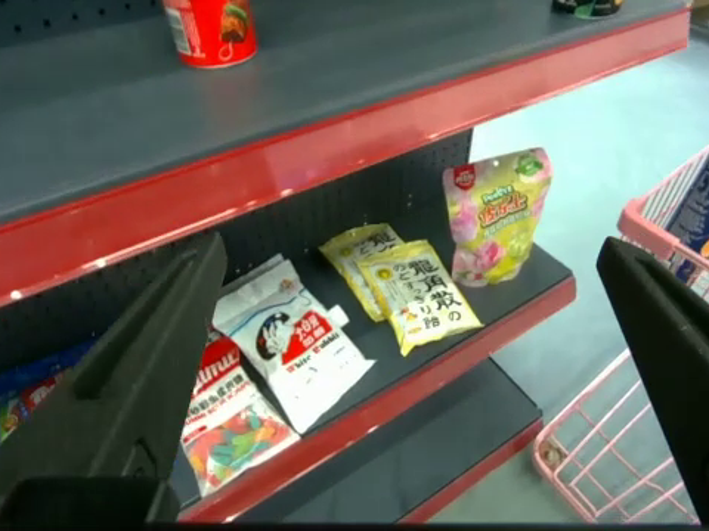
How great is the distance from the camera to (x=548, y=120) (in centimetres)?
223.8

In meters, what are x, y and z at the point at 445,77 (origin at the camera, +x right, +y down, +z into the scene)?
(0.071, -0.146, 0.378)

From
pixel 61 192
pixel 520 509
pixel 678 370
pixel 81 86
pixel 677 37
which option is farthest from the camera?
pixel 520 509

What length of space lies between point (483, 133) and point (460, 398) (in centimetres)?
141.6

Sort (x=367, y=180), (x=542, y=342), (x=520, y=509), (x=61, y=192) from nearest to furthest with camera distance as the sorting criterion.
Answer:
(x=61, y=192) → (x=367, y=180) → (x=520, y=509) → (x=542, y=342)

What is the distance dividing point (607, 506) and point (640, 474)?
0.487 feet

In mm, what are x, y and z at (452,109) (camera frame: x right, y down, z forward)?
(78, -123, 386)

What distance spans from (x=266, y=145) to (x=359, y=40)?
0.18 metres

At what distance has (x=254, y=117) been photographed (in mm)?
345

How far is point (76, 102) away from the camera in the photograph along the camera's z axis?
1.276ft

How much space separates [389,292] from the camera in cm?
73.3

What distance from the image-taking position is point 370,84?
36.8 cm

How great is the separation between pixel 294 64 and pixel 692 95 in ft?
8.74

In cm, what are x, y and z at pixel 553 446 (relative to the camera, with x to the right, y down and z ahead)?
(40.8, 37.3, 97.3)

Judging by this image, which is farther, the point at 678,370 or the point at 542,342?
the point at 542,342

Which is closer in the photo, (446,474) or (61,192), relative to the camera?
(61,192)

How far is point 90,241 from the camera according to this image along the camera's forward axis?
0.969ft

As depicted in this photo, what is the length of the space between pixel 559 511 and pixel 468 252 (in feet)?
2.03

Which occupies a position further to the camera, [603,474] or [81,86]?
[603,474]

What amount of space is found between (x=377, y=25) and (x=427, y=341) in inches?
16.13

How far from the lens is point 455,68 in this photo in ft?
1.26

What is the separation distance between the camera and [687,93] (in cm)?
233.5

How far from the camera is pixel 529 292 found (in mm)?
756
